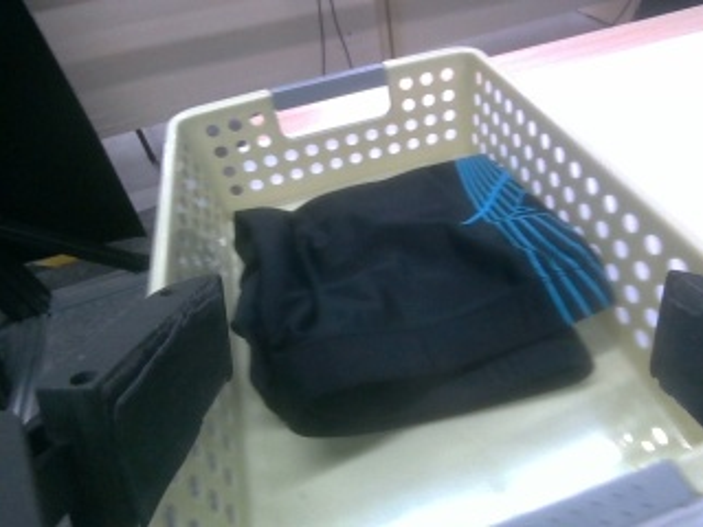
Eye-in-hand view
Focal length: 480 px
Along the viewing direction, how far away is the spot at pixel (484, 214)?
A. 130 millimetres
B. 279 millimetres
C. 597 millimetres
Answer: B
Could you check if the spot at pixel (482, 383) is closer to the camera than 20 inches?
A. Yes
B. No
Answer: A
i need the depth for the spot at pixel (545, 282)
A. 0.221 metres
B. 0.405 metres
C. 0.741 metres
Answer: A
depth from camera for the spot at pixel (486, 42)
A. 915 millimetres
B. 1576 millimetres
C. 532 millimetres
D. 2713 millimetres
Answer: B
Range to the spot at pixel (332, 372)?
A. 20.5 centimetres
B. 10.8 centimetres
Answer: A
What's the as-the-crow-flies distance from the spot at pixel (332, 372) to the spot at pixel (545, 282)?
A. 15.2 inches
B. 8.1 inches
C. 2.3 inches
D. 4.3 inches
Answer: D
